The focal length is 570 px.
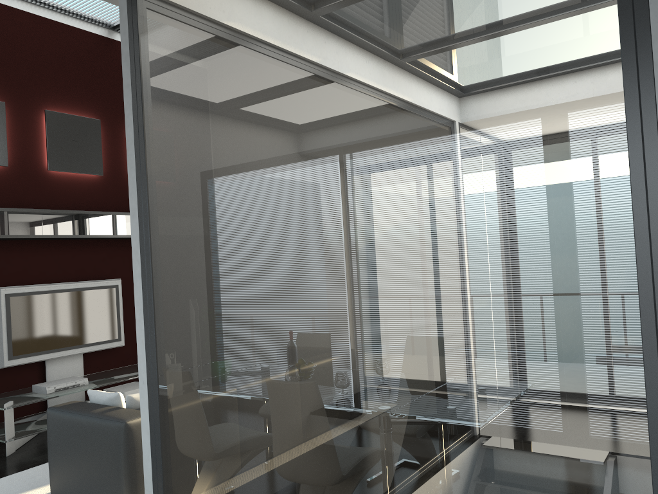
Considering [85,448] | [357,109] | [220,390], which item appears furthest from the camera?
[85,448]

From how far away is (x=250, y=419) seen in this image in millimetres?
1887

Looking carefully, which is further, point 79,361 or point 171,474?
point 79,361

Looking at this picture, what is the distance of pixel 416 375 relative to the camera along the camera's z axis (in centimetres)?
154

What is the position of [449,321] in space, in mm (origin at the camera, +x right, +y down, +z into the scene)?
(313, 193, 1478)

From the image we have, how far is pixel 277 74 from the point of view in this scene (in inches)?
70.7

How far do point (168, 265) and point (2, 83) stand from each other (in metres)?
5.16

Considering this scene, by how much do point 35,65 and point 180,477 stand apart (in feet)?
19.0

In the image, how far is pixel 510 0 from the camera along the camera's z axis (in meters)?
1.38

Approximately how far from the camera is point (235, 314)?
192 cm

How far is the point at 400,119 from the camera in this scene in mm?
1550

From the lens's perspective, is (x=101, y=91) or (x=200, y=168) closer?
(x=200, y=168)

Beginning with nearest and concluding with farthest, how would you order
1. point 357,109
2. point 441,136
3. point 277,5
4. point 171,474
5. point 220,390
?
point 441,136, point 357,109, point 277,5, point 220,390, point 171,474

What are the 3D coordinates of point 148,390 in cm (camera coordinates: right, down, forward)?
(-69, 55, 218)

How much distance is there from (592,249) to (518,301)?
8.2 inches

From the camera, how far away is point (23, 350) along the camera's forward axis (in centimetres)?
583

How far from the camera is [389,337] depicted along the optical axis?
5.19 feet

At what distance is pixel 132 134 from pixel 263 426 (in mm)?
1210

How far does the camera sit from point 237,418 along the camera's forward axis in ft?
6.30

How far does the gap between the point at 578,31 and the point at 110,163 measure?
6.62 m

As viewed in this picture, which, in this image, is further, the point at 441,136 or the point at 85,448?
the point at 85,448

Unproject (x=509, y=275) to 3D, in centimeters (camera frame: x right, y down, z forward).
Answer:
(44, 7, 139)

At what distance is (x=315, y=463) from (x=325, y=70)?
1182mm
